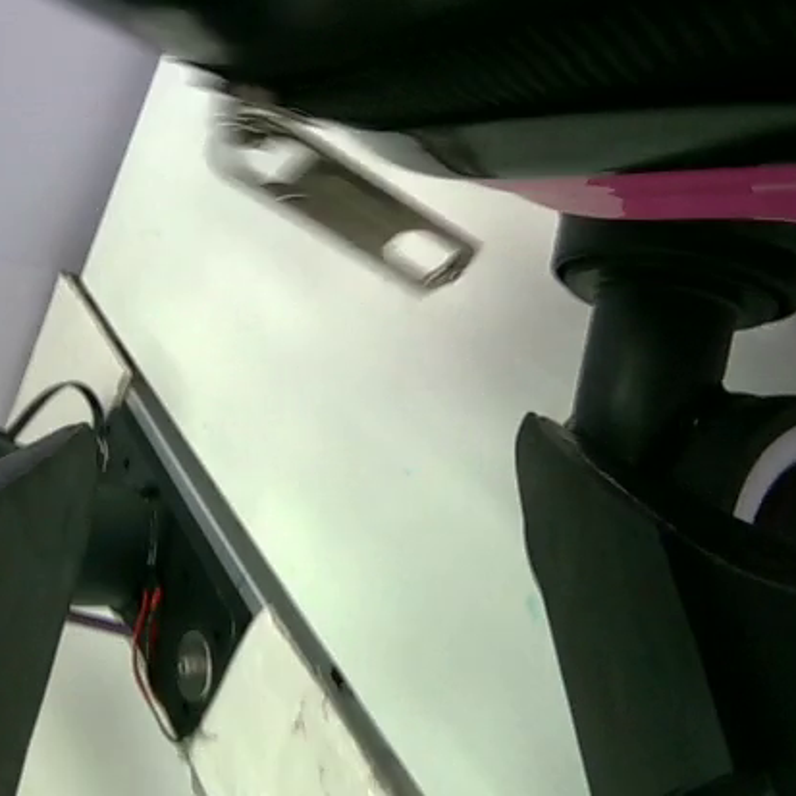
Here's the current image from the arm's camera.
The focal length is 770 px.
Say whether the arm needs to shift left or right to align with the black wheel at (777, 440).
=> Right
